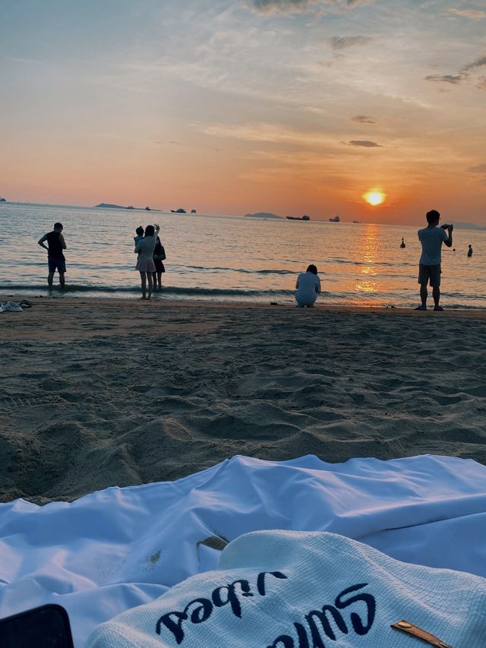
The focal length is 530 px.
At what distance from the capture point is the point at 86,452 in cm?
357

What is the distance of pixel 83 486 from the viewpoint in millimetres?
3176

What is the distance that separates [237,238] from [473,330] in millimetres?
48613

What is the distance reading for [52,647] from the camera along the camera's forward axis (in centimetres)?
131

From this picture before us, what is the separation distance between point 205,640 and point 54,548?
1263mm

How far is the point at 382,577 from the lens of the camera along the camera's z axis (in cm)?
154

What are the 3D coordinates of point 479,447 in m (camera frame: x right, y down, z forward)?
(1.52, 0.79, 3.40)

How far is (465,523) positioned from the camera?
2.15 meters

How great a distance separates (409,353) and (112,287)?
12935 mm

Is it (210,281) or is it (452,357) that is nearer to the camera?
(452,357)

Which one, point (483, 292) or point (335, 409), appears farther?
point (483, 292)

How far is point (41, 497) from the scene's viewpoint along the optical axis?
3051mm

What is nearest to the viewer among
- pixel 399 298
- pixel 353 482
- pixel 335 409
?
pixel 353 482

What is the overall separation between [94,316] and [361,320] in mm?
4779

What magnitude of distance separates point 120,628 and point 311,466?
5.99ft

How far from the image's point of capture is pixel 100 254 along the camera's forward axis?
1123 inches

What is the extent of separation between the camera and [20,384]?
4.91 m

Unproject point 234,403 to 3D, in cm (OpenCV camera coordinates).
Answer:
(-7, 66, 439)

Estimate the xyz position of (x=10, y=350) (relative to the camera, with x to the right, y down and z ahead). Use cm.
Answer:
(-280, 32, 638)

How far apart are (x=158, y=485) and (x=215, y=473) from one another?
12.5 inches

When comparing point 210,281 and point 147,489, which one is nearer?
point 147,489

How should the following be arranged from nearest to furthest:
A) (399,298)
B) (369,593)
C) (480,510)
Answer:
1. (369,593)
2. (480,510)
3. (399,298)

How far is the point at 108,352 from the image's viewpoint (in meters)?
6.37
